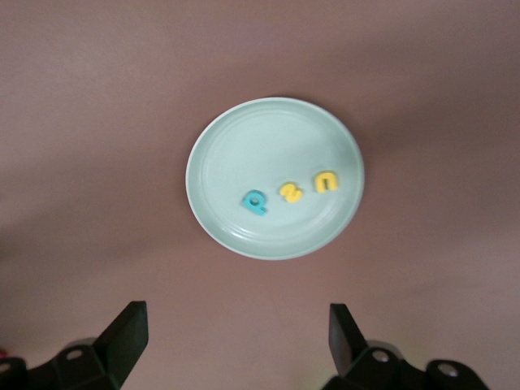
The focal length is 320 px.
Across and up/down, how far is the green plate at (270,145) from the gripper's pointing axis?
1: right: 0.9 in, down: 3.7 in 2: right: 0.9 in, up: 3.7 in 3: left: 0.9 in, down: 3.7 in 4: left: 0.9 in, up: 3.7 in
2
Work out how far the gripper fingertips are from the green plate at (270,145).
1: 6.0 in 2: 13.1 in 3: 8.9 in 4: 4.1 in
3
